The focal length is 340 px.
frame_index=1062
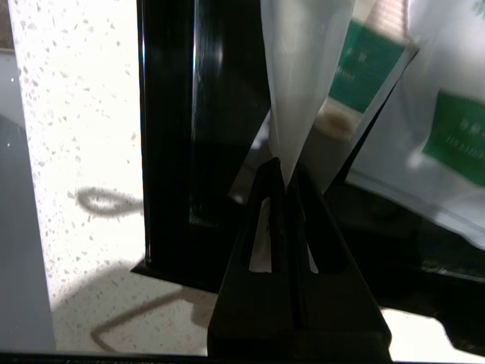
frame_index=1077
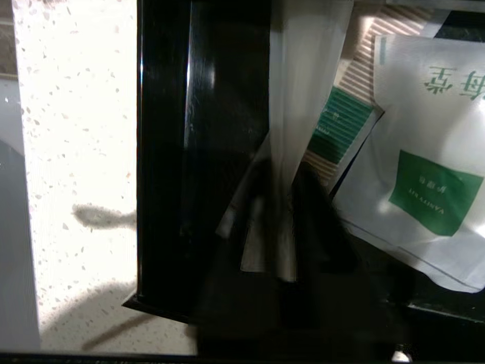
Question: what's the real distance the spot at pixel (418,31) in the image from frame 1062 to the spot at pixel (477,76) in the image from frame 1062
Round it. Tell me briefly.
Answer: Best guess: 3 centimetres.

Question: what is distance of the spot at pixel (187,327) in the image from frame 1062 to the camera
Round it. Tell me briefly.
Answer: 22 centimetres or so.

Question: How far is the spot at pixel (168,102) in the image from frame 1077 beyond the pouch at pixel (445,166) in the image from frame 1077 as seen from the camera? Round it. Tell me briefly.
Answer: My estimate is 3 centimetres.

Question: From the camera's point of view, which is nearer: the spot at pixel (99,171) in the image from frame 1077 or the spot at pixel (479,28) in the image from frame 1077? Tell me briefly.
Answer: Going with the spot at pixel (479,28) in the image from frame 1077.

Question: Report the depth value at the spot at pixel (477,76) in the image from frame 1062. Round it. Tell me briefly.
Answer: 11 centimetres, roughly.

